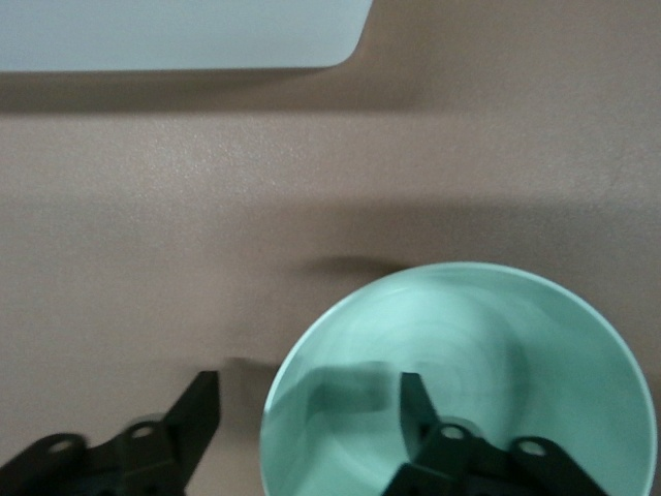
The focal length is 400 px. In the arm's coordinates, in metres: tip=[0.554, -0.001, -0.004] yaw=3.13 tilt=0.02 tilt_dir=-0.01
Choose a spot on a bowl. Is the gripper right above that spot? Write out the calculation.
Bowl: at (495, 351)
Where the gripper would land: (308, 403)
Error right in the image ≈ 0.075 m
Error up in the image ≈ 0.022 m
Image right, in the arm's axes = (cos(yaw), sin(yaw)) = (cos(3.13), sin(3.13)) = (-1.000, 0.012)
Image up, in the arm's axes = (-sin(yaw), cos(yaw)) = (-0.012, -1.000)
Move = error right * image right + error up * image up = 0.075 * (-1.000, 0.012) + 0.022 * (-0.012, -1.000) = (-0.075, -0.021) m
New position = tip + move = (0.554, -0.001) + (-0.075, -0.021) = (0.479, -0.022) m
Length of the move = sqrt((-0.075)^2 + (-0.021)^2) = 0.078 m
Lined up (within 0.02 m)? 0.078 >= 0.02, so no
